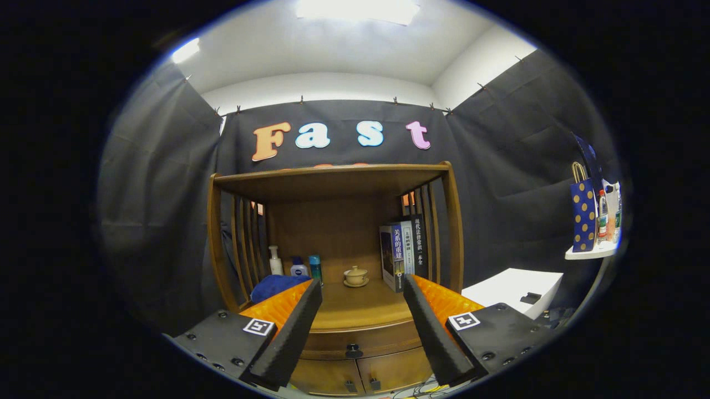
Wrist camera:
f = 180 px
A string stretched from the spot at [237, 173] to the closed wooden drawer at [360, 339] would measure 1408 millimeters.
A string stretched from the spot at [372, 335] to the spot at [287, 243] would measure 544 millimeters.
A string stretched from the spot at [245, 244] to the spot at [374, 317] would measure 447 millimeters.
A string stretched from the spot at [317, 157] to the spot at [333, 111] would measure 548 millimeters.
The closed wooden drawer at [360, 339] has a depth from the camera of 317 millimeters.
